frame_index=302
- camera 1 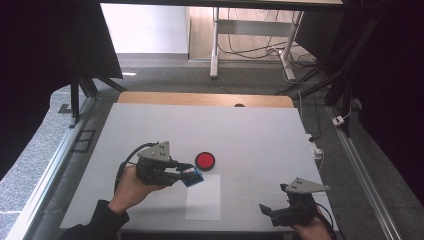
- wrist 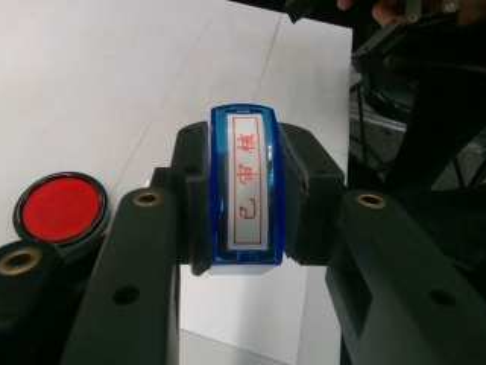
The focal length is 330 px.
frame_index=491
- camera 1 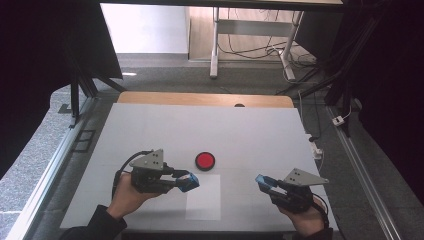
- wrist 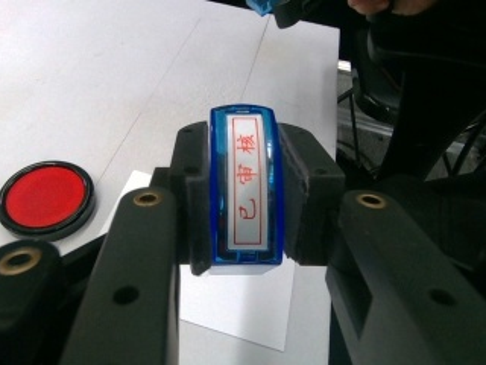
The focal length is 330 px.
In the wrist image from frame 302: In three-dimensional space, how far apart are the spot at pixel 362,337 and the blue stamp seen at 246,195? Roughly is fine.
It's about 4 cm.
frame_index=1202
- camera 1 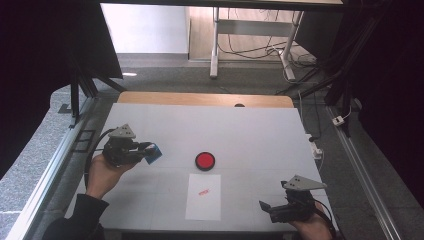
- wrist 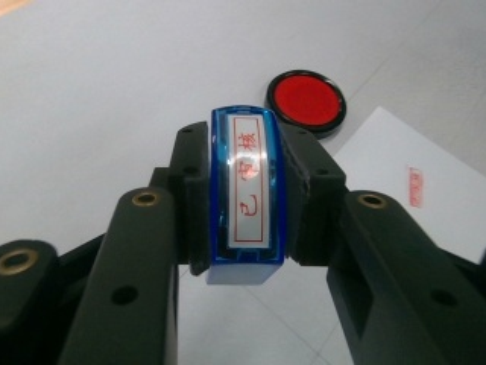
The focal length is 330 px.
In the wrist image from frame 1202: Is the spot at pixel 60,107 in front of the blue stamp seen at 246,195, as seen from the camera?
no
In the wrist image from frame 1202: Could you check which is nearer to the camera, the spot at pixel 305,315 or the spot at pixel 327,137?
Looks like the spot at pixel 305,315.
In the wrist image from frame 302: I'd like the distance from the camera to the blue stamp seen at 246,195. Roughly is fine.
9 cm from the camera.
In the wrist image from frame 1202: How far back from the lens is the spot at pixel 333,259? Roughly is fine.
Estimated at 9 cm.
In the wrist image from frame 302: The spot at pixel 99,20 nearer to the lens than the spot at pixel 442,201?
no
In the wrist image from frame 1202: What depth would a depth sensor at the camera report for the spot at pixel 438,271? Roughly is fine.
Somewhere near 6 cm.
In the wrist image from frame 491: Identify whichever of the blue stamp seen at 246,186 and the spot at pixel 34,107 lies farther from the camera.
The spot at pixel 34,107 is more distant.
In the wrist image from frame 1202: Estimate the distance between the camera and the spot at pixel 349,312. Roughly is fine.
Roughly 8 cm.
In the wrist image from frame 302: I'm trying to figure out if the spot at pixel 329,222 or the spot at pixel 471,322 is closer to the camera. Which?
The spot at pixel 471,322 is closest.
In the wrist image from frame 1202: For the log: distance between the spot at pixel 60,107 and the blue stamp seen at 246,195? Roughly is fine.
The distance is about 23 cm.
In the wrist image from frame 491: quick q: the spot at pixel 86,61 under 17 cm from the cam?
no
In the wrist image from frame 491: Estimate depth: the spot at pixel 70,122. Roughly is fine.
30 cm.
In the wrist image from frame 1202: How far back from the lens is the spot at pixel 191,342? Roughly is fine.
Roughly 19 cm.
